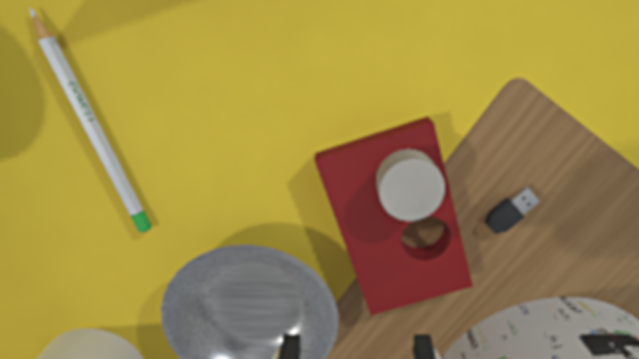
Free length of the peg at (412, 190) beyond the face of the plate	1.9 centimeters
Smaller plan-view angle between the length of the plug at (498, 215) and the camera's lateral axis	46 degrees
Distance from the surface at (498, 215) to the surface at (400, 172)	7.8 centimeters
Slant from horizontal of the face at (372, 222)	0 degrees
